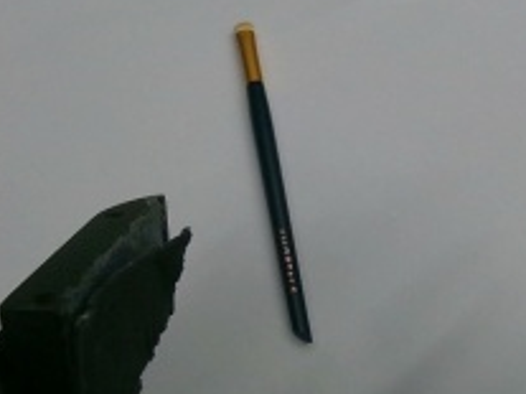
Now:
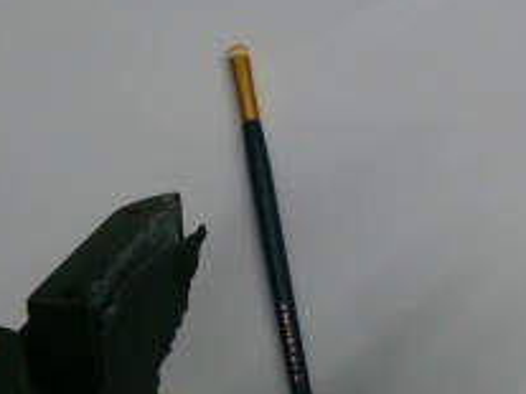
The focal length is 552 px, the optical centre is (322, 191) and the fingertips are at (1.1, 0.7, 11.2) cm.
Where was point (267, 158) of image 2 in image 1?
[269, 118]
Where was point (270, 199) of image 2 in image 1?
[274, 163]
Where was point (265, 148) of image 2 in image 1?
[267, 110]
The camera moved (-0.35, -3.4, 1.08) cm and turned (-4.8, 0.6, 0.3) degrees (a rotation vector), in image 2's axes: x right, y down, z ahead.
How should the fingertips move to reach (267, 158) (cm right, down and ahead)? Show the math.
In image 1: (269, 118)
Lens distortion: small
Without the rotation = (269, 118) rotated by (4.8, -0.6, -0.3) degrees = (262, 71)
Disparity in y = 71 - 158 = -87 px
Pixels from centre = 71 - 191 = -120 px
Depth = (focal length * move down - pixels from centre * move ahead) / disparity = (552 * (-3.4) - (-120) * 1.08) / (-87) = (-1876.8 - (-129.6)) / (-87) = -1747.2 / (-87) = 20.1 cm
Right of the camera = (x - centre x) * depth / focal length = (267 - 322) * 20.1 / 552 = -2.0 cm
Down from the camera = (y - centre y) * depth / focal length = (158 - 191) * 20.1 / 552 = -1.2 cm
From the fingertips = (right, down, depth) - fingertips = (-2.0, -1.2, 20.1) - (1.1, 0.7, 11.2) = (-3.1, -1.9, 8.9) cm
Is that point where the fingertips would close? no
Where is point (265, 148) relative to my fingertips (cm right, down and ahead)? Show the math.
In image 1: (267, 110)
Lens distortion: small
Without the rotation = (267, 110) rotated by (4.8, -0.6, -0.3) degrees = (260, 62)
Disparity in y = 62 - 148 = -86 px
Pixels from centre = 62 - 191 = -129 px
Depth = (focal length * move down - pixels from centre * move ahead) / disparity = (552 * (-3.4) - (-129) * 1.08) / (-86) = (-1876.8 - (-139.32)) / (-86) = -1737.48 / (-86) = 20.2 cm
Right of the camera = (x - centre x) * depth / focal length = (265 - 322) * 20.2 / 552 = -2.1 cm
Down from the camera = (y - centre y) * depth / focal length = (148 - 191) * 20.2 / 552 = -1.6 cm
From the fingertips = (right, down, depth) - fingertips = (-2.1, -1.6, 20.2) - (1.1, 0.7, 11.2) = (-3.2, -2.3, 9.0) cm
Is that point where the fingertips would close? no
